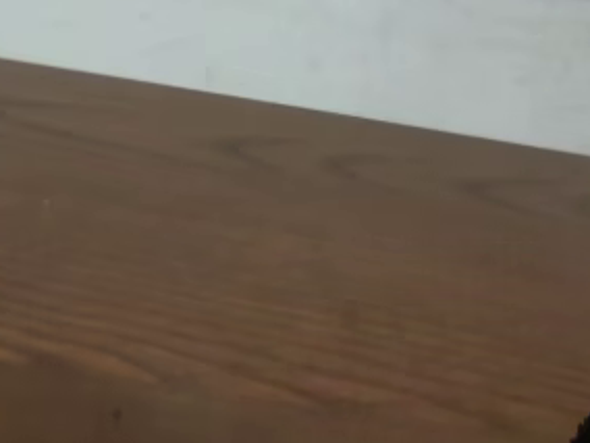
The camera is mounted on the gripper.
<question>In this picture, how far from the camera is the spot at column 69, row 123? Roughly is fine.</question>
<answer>51 centimetres</answer>
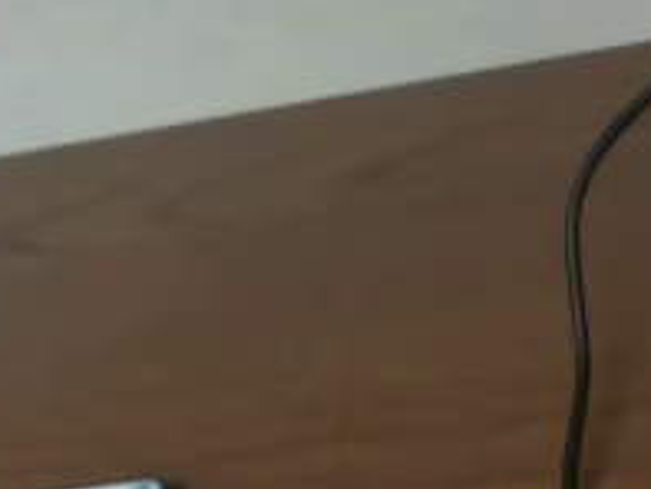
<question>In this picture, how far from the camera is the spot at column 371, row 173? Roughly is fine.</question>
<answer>55 centimetres</answer>
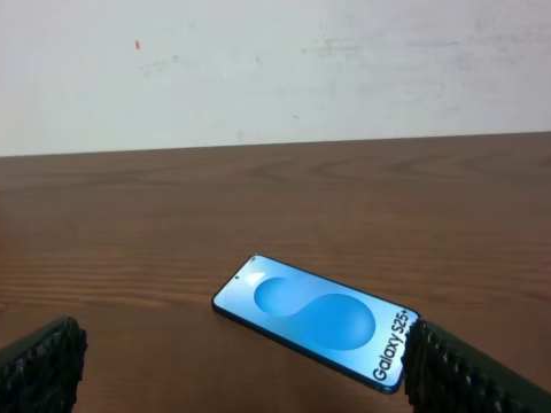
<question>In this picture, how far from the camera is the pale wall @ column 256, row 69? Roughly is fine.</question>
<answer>55 centimetres</answer>
